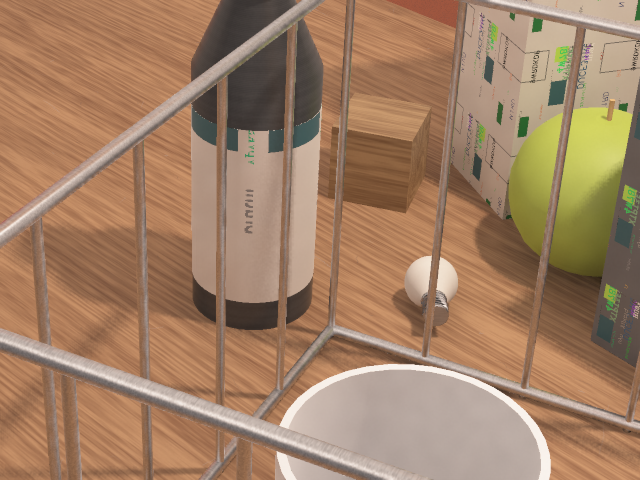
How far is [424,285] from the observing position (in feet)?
2.004

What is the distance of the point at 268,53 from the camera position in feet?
1.781

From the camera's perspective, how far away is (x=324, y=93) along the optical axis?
0.814 meters

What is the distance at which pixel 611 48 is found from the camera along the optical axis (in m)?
0.664

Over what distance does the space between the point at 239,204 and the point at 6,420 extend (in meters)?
0.130

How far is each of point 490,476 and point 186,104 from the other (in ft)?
0.550

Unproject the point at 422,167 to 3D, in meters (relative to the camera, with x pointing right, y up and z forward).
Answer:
(0.055, 0.039, 0.721)

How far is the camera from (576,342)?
610 millimetres

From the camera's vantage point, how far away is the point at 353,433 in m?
0.473

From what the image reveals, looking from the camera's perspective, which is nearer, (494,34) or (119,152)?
(119,152)

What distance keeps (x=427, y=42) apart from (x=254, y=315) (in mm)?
340

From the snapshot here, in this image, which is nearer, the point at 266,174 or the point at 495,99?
the point at 266,174

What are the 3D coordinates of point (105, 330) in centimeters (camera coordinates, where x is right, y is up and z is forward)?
(-9.5, -4.0, 60.2)

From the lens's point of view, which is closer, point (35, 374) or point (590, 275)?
point (35, 374)

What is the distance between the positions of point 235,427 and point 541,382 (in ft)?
1.052

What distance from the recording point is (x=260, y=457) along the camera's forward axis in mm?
536

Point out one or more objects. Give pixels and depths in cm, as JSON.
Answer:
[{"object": "bulb", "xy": [420, 285], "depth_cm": 61.2}]

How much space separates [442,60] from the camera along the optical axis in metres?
0.862
